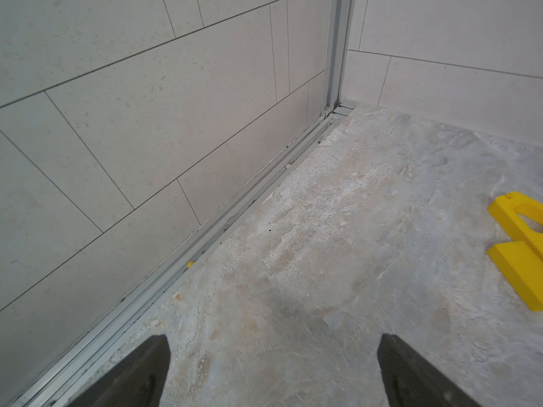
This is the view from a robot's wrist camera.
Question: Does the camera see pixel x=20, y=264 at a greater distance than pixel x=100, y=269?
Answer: No.

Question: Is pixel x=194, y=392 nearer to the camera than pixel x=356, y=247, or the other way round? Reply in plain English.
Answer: Pixel x=194, y=392 is closer.

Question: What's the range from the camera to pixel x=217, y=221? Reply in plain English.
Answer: 35.1 cm.

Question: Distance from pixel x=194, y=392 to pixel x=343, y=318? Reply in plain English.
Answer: I get 13.7 cm.

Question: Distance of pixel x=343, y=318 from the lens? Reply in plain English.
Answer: That's 20.2 cm.

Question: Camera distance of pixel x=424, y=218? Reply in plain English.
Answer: Its depth is about 26.4 cm.

